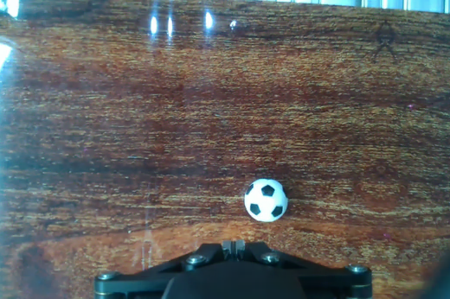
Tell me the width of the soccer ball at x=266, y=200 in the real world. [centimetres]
Approximately 3.5 centimetres.

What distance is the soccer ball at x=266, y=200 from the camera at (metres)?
Depth: 0.308 metres.

